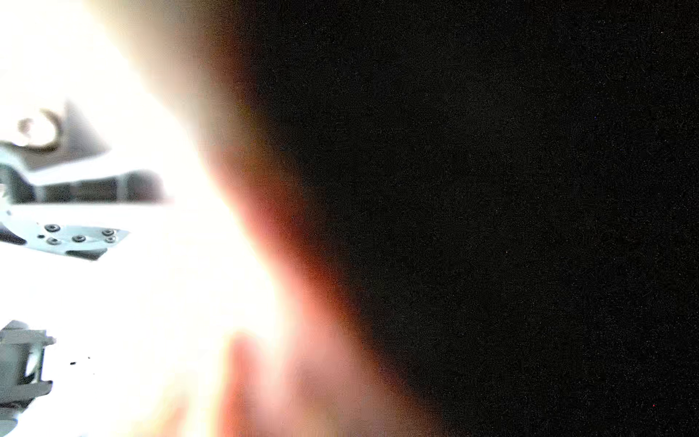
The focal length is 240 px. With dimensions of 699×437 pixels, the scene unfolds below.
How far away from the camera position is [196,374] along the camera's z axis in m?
0.08

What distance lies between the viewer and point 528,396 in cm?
6.4

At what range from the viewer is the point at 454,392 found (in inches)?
2.74

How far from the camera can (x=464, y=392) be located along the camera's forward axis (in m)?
0.07

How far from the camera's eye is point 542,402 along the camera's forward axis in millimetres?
63

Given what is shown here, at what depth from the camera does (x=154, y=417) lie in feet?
0.20

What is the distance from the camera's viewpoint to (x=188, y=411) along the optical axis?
84 mm

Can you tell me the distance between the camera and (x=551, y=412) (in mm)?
63
